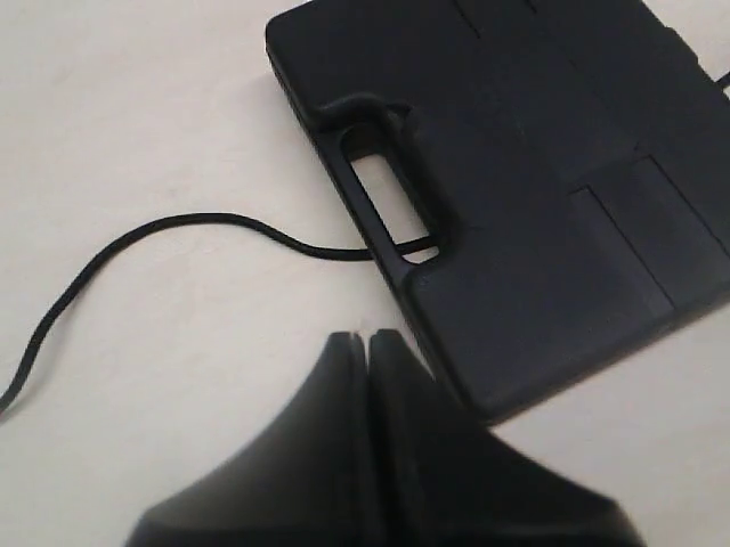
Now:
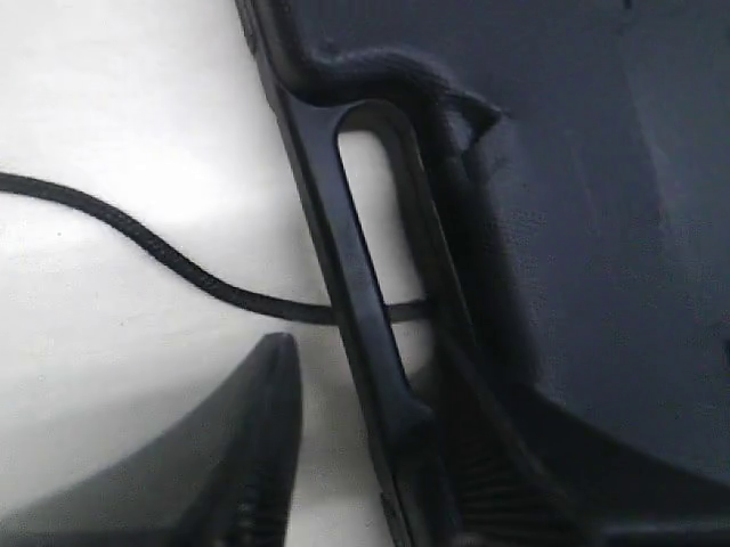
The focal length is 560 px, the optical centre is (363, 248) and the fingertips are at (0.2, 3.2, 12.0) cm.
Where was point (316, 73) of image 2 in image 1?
[320, 117]
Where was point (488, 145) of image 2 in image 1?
[409, 121]
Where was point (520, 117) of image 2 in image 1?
[422, 104]
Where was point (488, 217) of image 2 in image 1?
[417, 153]
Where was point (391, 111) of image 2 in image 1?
[367, 127]
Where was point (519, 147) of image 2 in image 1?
[424, 116]
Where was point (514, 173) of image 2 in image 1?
[424, 129]
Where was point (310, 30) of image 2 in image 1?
[310, 94]
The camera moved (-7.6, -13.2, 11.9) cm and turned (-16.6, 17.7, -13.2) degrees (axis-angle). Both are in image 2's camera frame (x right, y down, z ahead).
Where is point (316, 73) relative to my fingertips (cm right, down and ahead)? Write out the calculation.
Same point in image 1: (320, 117)
Lens distortion: small
With the camera's turn undone = (320, 117) rotated by (16.6, -17.7, 13.2) degrees = (178, -120)
Disparity in y = -120 - 73 = -193 px
Pixels from centre = -120 - 248 = -368 px
Depth = (focal length * move down - pixels from centre * move ahead) / disparity = (560 * (-13.2) - (-368) * 11.9) / (-193) = (-7392 - (-4379.2)) / (-193) = -3012.8 / (-193) = 15.6 cm
Right of the camera = (x - centre x) * depth / focal length = (316 - 363) * 15.6 / 560 = -1.3 cm
Down from the camera = (y - centre y) * depth / focal length = (73 - 248) * 15.6 / 560 = -4.9 cm
Offset = (right, down, depth) - fingertips = (-1.3, -4.9, 15.6) - (0.2, 3.2, 12.0) = (-1.5, -8.1, 3.6) cm
If I closed now, would that point be between the fingertips? no
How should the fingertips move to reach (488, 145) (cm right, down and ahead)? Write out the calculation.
Same point in image 1: (409, 121)
Lens distortion: small
With the camera's turn undone = (409, 121) rotated by (16.6, -17.7, 13.2) degrees = (282, -75)
Disparity in y = -75 - 145 = -220 px
Pixels from centre = -75 - 248 = -323 px
Depth = (focal length * move down - pixels from centre * move ahead) / disparity = (560 * (-13.2) - (-323) * 11.9) / (-220) = (-7392 - (-3843.7)) / (-220) = -3548.3 / (-220) = 16.1 cm
Right of the camera = (x - centre x) * depth / focal length = (488 - 363) * 16.1 / 560 = 3.6 cm
Down from the camera = (y - centre y) * depth / focal length = (145 - 248) * 16.1 / 560 = -3.0 cm
Offset = (right, down, depth) - fingertips = (3.6, -3.0, 16.1) - (0.2, 3.2, 12.0) = (3.4, -6.2, 4.1) cm
If I closed now, would that point be between the fingertips? no
